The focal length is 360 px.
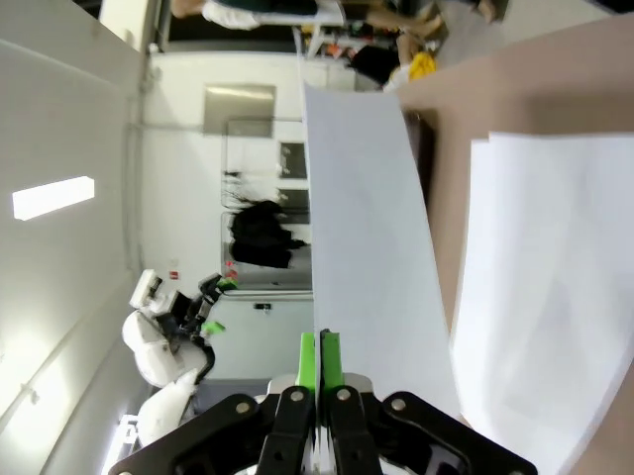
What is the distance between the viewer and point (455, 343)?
374 mm

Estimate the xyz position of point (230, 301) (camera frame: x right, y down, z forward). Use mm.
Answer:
(-1205, 718, 4685)

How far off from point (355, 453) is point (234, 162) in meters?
4.319

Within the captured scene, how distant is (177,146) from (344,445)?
4471mm

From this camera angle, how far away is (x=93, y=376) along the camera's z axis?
287.1 cm

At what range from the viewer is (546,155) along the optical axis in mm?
235

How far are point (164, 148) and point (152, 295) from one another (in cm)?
393.7

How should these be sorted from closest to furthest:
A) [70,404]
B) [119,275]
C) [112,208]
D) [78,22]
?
1. [78,22]
2. [70,404]
3. [112,208]
4. [119,275]

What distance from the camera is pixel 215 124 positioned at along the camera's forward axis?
3981mm

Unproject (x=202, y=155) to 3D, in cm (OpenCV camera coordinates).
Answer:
(-141.4, -111.5, 406.3)

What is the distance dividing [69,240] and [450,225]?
123.70 inches

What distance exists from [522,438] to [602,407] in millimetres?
97

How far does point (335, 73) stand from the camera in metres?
3.941

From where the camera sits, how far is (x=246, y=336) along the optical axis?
4.798 metres

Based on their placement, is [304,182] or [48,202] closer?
[48,202]

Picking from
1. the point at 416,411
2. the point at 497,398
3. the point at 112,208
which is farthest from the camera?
the point at 112,208

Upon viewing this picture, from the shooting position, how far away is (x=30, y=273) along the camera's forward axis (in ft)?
6.409

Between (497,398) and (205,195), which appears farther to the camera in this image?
(205,195)

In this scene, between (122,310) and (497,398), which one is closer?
(497,398)

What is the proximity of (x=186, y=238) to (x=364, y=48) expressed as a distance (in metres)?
3.101

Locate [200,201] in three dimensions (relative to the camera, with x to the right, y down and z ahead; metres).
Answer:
(-1.466, -0.576, 4.214)

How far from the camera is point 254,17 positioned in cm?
165.8

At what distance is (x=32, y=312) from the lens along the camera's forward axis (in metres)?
1.953
